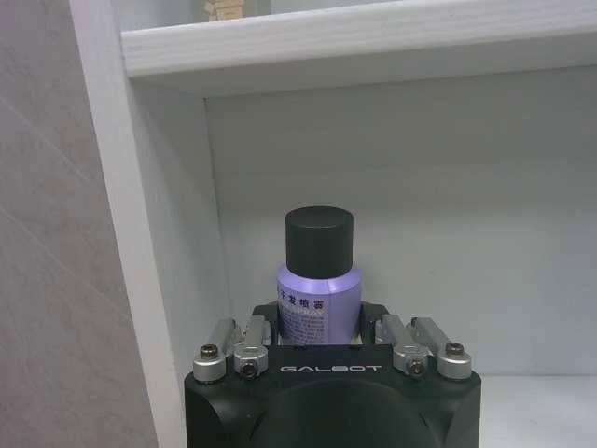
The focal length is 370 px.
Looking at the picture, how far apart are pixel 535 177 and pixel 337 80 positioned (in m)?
0.144

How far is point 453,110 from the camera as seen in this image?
23.2 cm

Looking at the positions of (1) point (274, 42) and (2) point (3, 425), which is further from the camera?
(2) point (3, 425)

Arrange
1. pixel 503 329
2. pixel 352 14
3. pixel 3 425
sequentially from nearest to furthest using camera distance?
pixel 352 14 < pixel 503 329 < pixel 3 425

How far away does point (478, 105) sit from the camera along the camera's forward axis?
0.753 feet

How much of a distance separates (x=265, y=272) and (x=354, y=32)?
174 millimetres

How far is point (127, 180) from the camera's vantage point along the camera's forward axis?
0.168 meters

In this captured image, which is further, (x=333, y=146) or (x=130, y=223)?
(x=333, y=146)

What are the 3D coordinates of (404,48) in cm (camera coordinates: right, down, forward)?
(4.0, -7.0, 14.2)

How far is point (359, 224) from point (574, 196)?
0.139 metres

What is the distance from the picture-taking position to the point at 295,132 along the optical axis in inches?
9.60

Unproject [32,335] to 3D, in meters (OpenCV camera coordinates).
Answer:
(-0.233, 0.092, 0.315)

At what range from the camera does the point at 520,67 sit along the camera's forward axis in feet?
0.680

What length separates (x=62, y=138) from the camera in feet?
0.887

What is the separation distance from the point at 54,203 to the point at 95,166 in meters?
0.049

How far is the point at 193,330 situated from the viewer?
0.214 m

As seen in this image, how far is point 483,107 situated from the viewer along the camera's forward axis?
9.04 inches

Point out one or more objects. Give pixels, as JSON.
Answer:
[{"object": "black cap", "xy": [318, 273]}]
